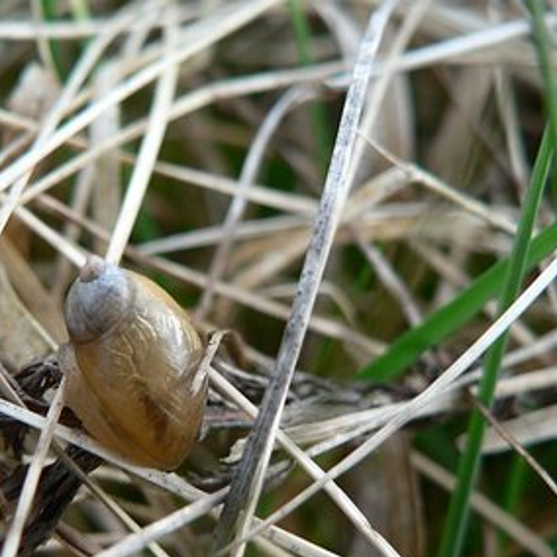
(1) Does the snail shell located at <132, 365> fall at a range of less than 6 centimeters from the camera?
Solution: no
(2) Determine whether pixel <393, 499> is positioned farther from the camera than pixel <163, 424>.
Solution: yes
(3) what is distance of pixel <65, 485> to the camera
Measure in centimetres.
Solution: 9.5
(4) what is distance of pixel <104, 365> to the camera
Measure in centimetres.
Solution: 9.4
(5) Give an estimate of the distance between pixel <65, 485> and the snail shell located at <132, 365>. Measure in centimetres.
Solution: 0.8
